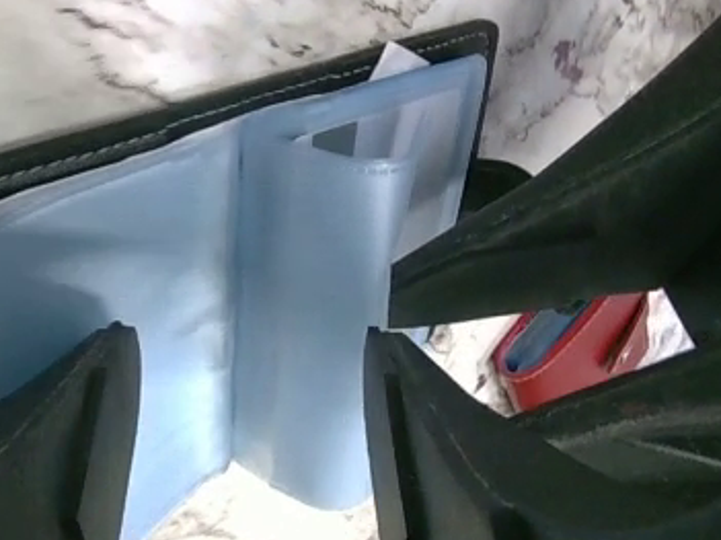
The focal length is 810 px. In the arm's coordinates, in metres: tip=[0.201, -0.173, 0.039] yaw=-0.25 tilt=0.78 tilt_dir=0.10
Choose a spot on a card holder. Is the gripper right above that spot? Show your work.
Card holder: pixel (218, 224)
Where the gripper would land: (181, 293)
Offset right in the image ≈ 0.011 m
Offset up in the image ≈ 0.011 m
Image right, in the arm's axes = (cos(yaw), sin(yaw)) = (cos(-0.25), sin(-0.25)) = (0.969, -0.247)
Image up, in the arm's axes = (-sin(yaw), cos(yaw)) = (0.247, 0.969)
Move = offset right · image right + offset up · image up = 0.011 · (0.969, -0.247) + 0.011 · (0.247, 0.969) = (0.013, 0.008) m
Goal = tip + move = (0.201, -0.173) + (0.013, 0.008) = (0.214, -0.165) m
Length of the move = √(0.013² + 0.008²) = 0.015 m
Lined up (within 0.02 m)? 0.015 < 0.02, so yes
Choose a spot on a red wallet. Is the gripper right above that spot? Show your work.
Red wallet: pixel (600, 345)
Where the gripper would land: (181, 293)
Offset right in the image ≈ 0.186 m
Offset up in the image ≈ -0.124 m
Image right, in the arm's axes = (cos(yaw), sin(yaw)) = (cos(-0.25), sin(-0.25)) = (0.969, -0.247)
Image up, in the arm's axes = (-sin(yaw), cos(yaw)) = (0.247, 0.969)
Move = offset right · image right + offset up · image up = 0.186 · (0.969, -0.247) + (-0.124) · (0.247, 0.969) = (0.150, -0.166) m
Goal = tip + move = (0.201, -0.173) + (0.150, -0.166) = (0.351, -0.339) m
Length of the move = √(0.150² + (-0.166)²) = 0.224 m
Lined up (within 0.02 m)? 0.224 ≥ 0.02, so no
